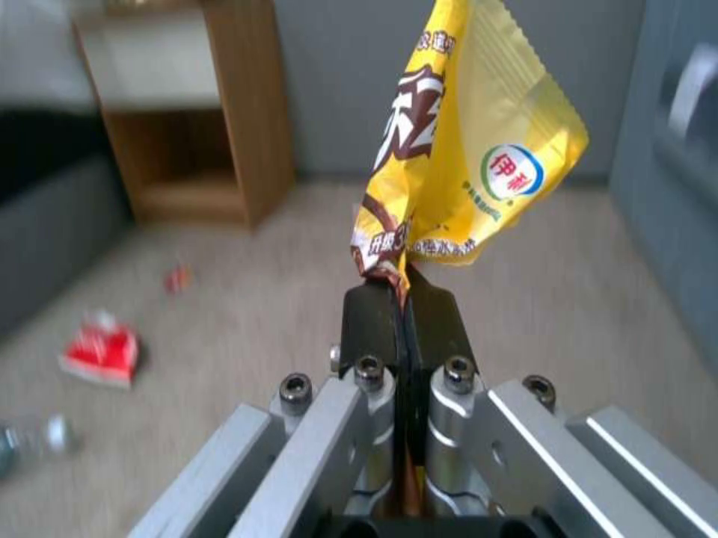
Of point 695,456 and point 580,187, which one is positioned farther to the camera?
point 580,187

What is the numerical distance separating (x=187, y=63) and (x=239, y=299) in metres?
0.449

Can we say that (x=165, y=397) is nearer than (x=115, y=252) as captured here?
Yes

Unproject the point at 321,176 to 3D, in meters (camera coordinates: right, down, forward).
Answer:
(-0.139, -0.242, 1.330)

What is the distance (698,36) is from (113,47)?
4.251ft

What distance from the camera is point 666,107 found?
2.334 feet

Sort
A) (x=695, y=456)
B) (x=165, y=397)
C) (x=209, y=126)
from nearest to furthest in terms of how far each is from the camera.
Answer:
1. (x=695, y=456)
2. (x=165, y=397)
3. (x=209, y=126)

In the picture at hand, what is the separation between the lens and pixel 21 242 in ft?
2.598

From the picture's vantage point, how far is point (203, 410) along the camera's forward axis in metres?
0.623

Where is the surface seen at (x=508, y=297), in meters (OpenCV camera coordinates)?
(0.307, 0.050, 0.760)

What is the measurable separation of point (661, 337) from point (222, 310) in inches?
33.93

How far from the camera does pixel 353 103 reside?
3.878 ft

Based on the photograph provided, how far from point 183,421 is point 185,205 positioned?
0.676 metres

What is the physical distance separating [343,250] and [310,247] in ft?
0.320

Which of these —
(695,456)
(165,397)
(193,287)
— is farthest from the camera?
(193,287)

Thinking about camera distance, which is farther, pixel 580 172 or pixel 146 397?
pixel 580 172

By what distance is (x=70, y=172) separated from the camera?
3.000ft

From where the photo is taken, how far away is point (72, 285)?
0.910 m

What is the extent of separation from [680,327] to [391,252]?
0.768m

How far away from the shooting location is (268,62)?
1084 mm

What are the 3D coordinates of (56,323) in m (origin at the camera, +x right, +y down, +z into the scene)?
(-0.698, 0.101, 0.836)

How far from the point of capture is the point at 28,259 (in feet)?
2.642

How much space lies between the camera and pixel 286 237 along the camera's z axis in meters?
1.044
